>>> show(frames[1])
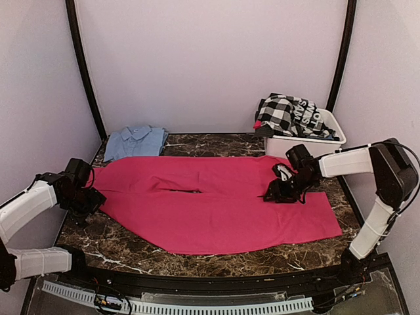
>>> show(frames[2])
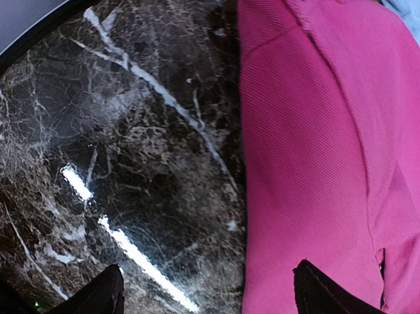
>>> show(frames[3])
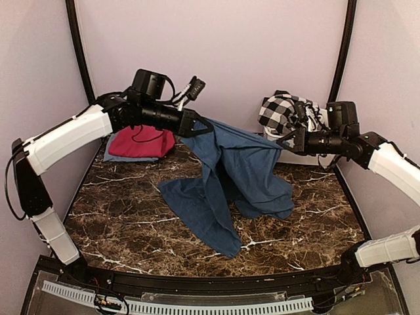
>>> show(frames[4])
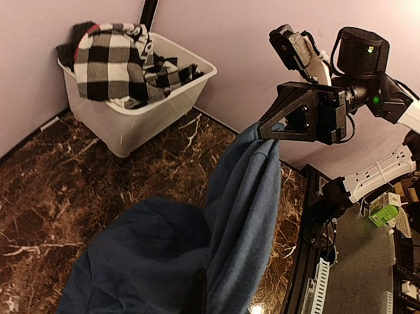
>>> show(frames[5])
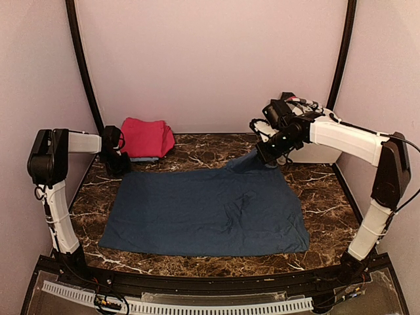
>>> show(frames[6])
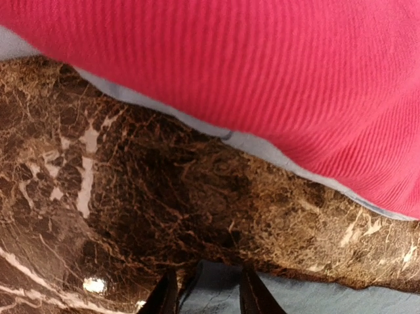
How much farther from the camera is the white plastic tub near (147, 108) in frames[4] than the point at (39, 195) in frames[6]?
0.310 metres
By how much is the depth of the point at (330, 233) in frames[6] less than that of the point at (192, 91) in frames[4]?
0.429 metres
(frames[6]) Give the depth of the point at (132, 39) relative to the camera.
0.026 metres
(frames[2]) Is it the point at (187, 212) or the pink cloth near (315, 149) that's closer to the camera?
The pink cloth near (315, 149)
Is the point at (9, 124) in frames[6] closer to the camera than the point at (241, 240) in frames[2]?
Yes
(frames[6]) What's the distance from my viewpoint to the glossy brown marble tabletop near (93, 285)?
0.088 metres
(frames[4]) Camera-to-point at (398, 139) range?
0.544 metres
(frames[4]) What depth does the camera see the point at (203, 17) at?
0.586 metres
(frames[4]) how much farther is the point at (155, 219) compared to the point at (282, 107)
0.170 metres
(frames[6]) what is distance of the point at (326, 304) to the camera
0.114 metres
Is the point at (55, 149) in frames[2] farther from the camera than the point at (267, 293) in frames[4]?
No
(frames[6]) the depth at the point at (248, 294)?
0.075 metres
